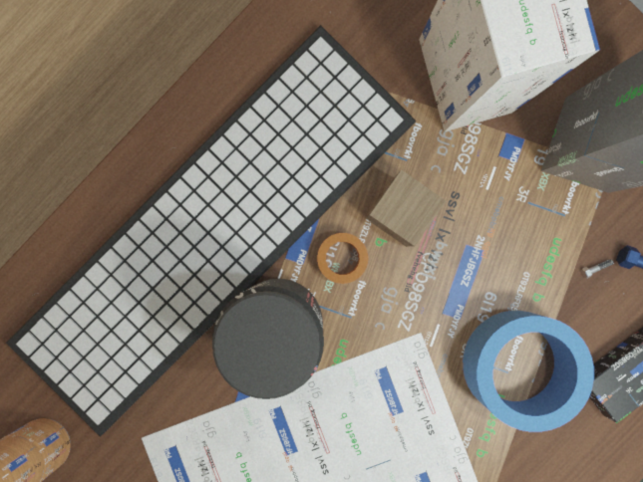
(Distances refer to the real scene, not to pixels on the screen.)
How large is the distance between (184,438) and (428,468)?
0.243m

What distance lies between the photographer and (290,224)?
515 millimetres

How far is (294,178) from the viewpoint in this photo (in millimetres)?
519

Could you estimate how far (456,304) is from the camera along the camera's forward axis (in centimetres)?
53.2

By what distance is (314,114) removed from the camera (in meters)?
0.521

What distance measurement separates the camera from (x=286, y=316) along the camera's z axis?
39.0 cm

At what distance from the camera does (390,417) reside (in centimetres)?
52.9

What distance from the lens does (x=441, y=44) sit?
475 millimetres

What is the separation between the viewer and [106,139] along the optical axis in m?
0.920

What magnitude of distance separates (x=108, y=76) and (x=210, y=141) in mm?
358

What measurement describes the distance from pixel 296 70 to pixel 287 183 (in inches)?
4.25

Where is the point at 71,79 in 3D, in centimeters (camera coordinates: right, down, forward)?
(-33.1, -21.3, 71.4)

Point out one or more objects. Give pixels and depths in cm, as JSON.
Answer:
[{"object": "box", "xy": [503, 37], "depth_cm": 36.9}, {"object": "block", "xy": [406, 209], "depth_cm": 48.4}]

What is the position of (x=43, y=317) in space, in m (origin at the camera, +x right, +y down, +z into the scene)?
(-0.270, 0.074, 0.515)

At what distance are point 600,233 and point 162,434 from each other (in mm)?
476
